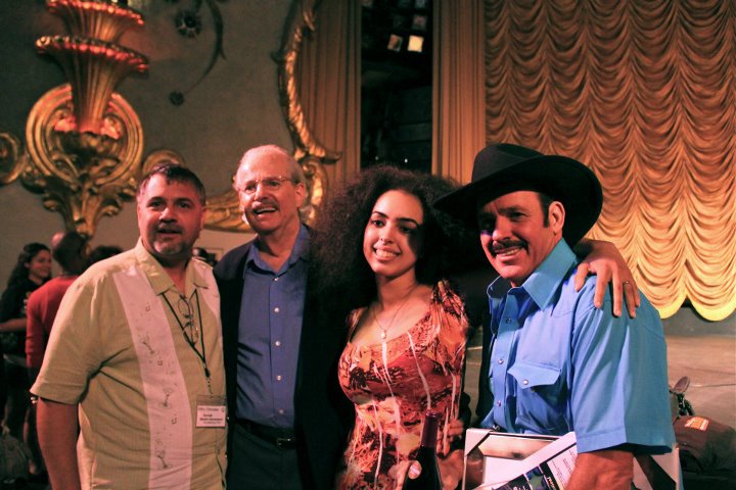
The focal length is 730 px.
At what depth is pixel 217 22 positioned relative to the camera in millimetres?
5801

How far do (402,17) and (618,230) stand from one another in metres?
3.77

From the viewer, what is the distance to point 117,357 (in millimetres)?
1755

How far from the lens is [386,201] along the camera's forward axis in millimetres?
1888

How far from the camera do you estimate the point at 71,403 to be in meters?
1.71

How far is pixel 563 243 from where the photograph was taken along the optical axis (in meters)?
1.42

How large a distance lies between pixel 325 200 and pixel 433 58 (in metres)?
6.70

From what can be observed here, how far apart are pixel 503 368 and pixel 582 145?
7.83m

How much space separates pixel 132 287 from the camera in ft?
5.98

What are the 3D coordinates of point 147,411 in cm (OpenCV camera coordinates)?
(-53, 40, 174)

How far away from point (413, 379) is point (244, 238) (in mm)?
4576

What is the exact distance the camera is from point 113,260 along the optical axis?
74.2 inches

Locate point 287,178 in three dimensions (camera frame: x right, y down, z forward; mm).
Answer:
(-250, -209, 2262)

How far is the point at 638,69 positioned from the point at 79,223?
6.53 m

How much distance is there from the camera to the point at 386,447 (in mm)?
1731

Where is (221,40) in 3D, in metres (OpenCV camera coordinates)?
(-1.18, -1.65, 5.85)

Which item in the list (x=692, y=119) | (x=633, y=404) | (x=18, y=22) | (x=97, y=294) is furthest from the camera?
(x=692, y=119)

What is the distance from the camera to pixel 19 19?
4719mm

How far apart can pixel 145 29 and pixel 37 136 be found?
118cm

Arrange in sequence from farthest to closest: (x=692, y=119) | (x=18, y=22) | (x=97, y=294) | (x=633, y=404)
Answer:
(x=692, y=119), (x=18, y=22), (x=97, y=294), (x=633, y=404)

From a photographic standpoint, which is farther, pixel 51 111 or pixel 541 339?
pixel 51 111

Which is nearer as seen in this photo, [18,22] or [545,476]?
[545,476]

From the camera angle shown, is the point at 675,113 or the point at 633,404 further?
the point at 675,113
